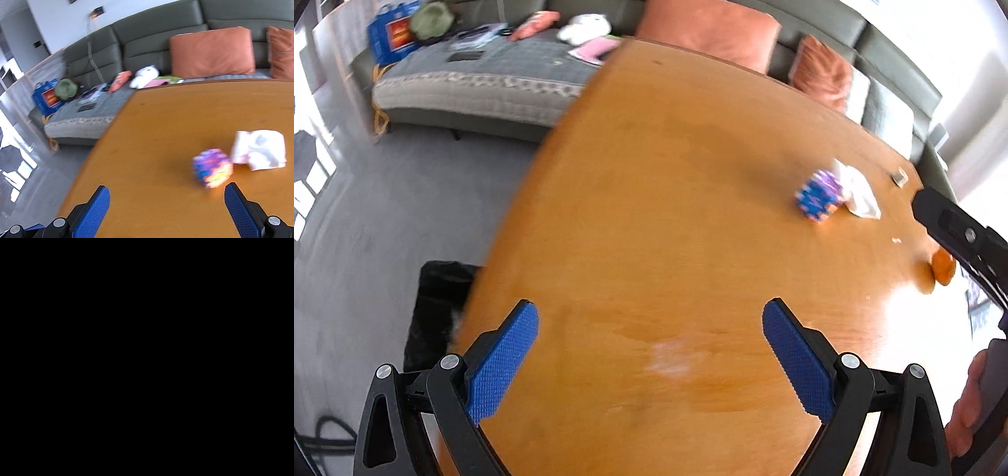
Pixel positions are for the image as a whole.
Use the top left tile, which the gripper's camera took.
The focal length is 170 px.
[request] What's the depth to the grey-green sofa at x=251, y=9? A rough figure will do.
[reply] 85 centimeters
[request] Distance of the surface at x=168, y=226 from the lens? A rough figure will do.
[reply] 20 centimeters
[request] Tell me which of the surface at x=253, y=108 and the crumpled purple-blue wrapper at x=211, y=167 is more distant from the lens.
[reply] The surface at x=253, y=108
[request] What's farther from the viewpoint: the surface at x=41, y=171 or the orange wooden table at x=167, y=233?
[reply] The surface at x=41, y=171
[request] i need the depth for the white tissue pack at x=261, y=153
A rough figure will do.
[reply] 20 centimeters
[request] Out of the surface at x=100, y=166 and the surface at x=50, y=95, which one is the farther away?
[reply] The surface at x=50, y=95
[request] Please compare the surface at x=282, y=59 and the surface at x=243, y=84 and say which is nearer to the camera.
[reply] The surface at x=243, y=84
